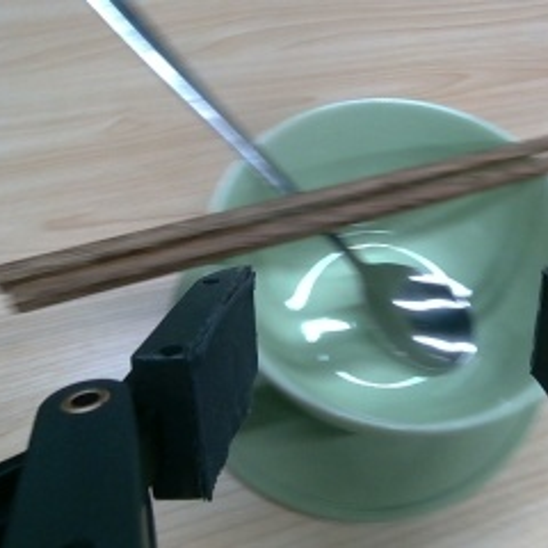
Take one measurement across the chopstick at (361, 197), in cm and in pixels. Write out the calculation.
True size ≈ 1.3 cm
Edge pixels: (357, 180), (367, 220)
Apparent size = √((367 - 357)² + (220 - 180)²) = 41 px
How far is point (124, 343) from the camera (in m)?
0.199
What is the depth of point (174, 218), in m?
0.232
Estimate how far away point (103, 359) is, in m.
0.195
